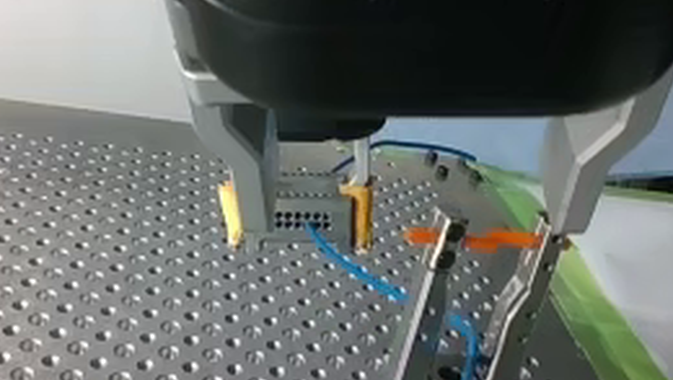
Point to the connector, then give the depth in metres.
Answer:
(306, 221), 0.332 metres

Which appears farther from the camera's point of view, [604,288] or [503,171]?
[503,171]

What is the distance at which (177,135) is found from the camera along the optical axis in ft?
1.991

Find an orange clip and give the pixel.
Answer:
(469, 241)

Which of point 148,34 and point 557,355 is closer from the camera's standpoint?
point 557,355

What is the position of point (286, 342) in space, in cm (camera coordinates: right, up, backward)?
(-2.5, -7.6, -39.5)

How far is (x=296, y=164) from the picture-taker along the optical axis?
601 mm

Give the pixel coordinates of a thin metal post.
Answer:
(425, 342)

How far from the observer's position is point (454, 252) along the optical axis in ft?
0.555

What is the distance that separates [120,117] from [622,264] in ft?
1.288

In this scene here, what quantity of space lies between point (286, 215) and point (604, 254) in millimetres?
321

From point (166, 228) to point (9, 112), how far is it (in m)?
0.196

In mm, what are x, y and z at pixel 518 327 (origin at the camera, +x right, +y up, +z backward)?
(43, -32, -184)

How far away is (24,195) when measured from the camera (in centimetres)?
47.8

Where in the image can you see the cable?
(355, 272)

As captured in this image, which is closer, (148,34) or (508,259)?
(508,259)

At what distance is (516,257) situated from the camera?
1.738 feet

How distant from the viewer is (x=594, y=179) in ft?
0.510

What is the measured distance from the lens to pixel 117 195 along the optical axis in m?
0.501

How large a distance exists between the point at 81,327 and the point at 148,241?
8.4 centimetres

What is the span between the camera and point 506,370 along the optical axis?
0.189 m
